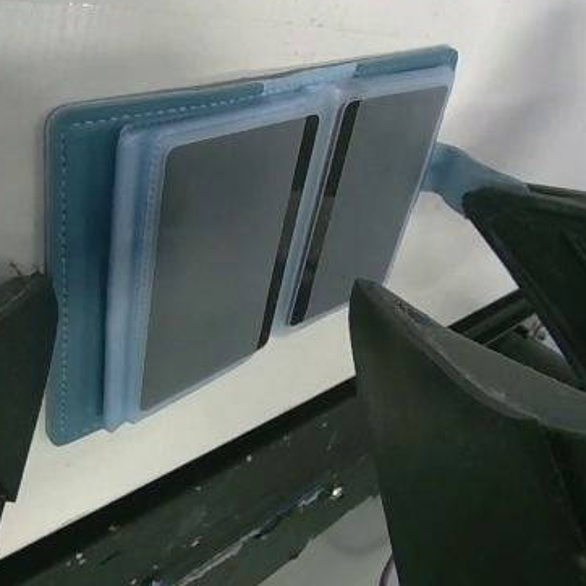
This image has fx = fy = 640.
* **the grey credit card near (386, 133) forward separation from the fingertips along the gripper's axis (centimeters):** 7.1
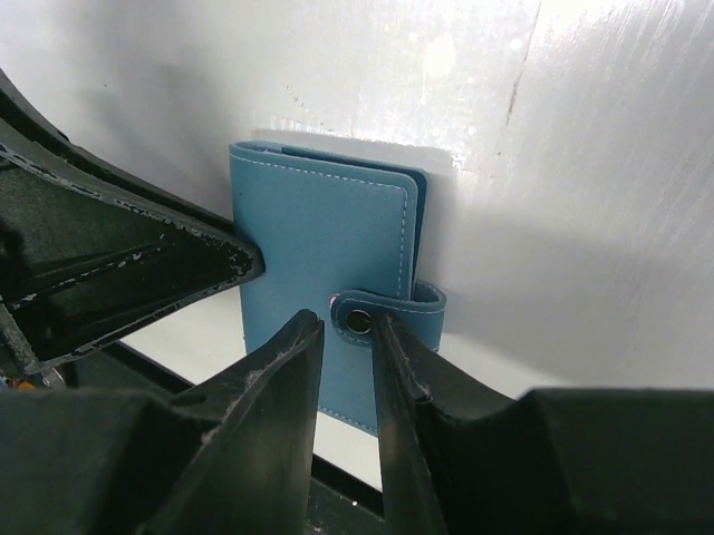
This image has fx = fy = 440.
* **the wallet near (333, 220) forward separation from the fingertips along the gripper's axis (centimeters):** 2.5
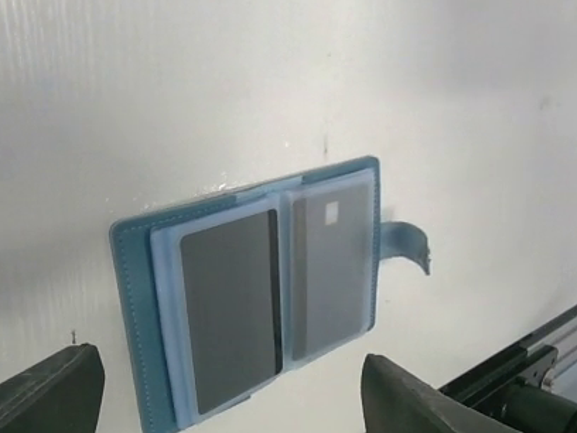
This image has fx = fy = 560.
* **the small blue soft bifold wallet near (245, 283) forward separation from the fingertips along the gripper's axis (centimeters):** 8.1
